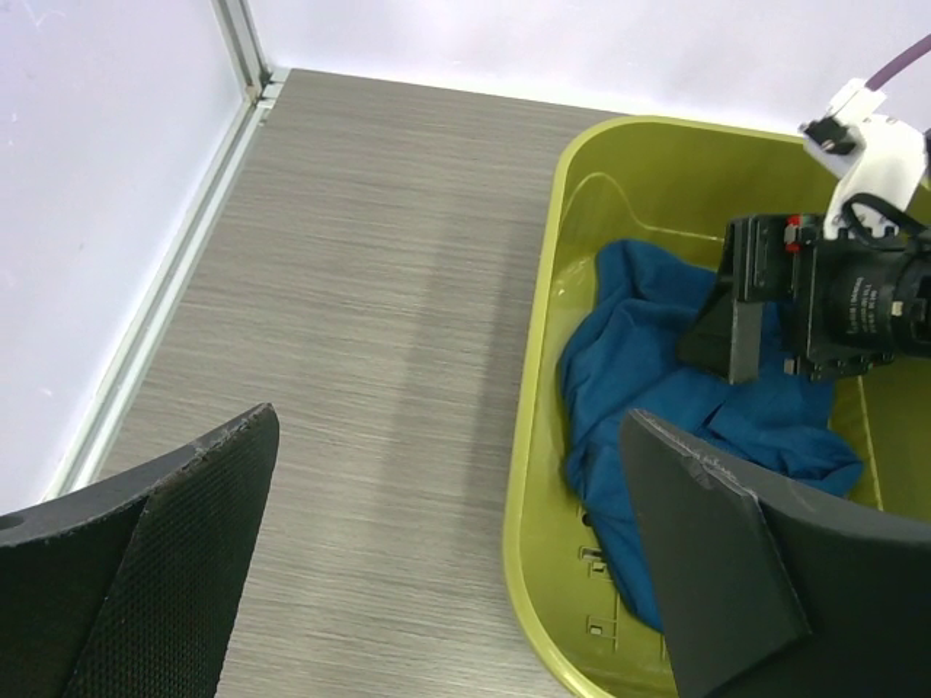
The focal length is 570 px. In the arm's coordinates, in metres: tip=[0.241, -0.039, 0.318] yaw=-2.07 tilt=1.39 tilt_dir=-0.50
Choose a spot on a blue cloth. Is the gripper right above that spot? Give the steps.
Blue cloth: at (618, 367)
Spot straight below the gripper: (447, 583)
Error right in the picture ≈ 0.127 m
Error up in the picture ≈ 0.145 m
Picture right, in the arm's axes = (cos(yaw), sin(yaw)) = (cos(-2.07), sin(-2.07)) = (-0.479, -0.878)
Picture up, in the arm's axes = (-sin(yaw), cos(yaw)) = (0.878, -0.479)
Move = error right · picture right + error up · picture up = 0.127 · (-0.479, -0.878) + 0.145 · (0.878, -0.479) = (0.066, -0.181) m
New position = tip + move = (0.241, -0.039) + (0.066, -0.181) = (0.307, -0.220) m
Length of the move = √(0.066² + (-0.181)²) = 0.193 m
Lined up (within 0.02 m)? 0.193 ≥ 0.02, so no
